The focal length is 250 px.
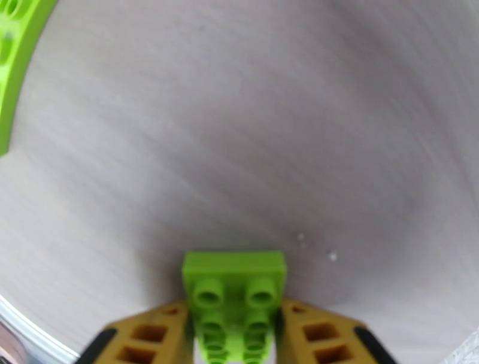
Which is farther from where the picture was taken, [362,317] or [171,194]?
[362,317]

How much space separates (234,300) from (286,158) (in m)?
0.05

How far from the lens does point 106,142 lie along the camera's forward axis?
0.06 m

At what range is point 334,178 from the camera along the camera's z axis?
0.07 metres

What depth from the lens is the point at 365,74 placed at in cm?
5.7

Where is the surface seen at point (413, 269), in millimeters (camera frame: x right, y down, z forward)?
(82, 40, 89)

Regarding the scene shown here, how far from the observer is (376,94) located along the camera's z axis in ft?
0.20

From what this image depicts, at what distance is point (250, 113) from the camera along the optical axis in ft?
0.20

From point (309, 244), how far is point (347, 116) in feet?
0.14

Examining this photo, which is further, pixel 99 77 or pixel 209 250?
pixel 209 250

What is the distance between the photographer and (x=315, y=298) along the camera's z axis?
0.297ft

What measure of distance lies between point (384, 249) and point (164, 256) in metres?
0.08

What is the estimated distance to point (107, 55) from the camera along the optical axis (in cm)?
5.4

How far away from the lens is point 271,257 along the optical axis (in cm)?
7.6

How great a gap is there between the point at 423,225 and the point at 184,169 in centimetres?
9.4

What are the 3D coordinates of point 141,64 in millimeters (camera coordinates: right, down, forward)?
(-25, -31, 56)

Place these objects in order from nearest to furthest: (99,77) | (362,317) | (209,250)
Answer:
(99,77) < (209,250) < (362,317)
